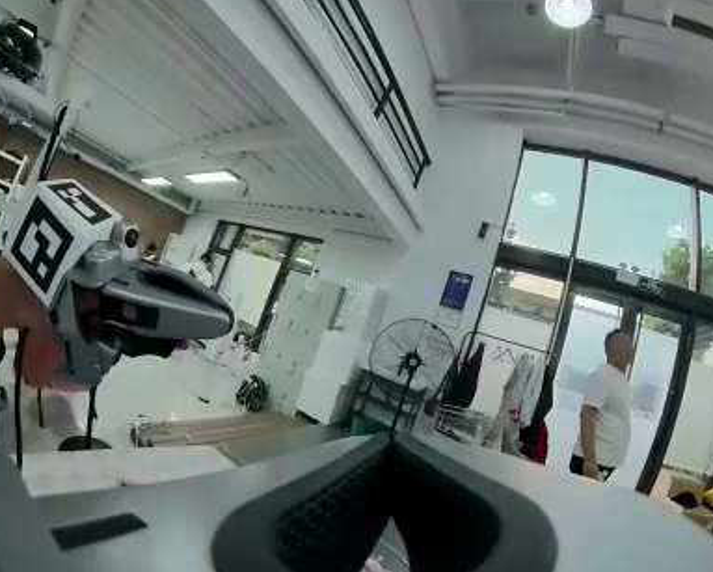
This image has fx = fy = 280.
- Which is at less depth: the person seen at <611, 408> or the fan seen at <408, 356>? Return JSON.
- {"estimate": "person"}
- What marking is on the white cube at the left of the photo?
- It has black-and-white square markers that look like fiducial tags.
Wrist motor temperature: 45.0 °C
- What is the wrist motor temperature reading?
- 45.0 °C
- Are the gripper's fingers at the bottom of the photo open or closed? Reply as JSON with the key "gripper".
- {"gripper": "closed"}
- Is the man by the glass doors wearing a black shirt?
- No, his shirt is white.
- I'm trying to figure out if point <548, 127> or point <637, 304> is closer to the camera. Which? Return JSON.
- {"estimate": "point <637, 304>"}
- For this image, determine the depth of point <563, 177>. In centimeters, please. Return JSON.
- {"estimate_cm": 308}
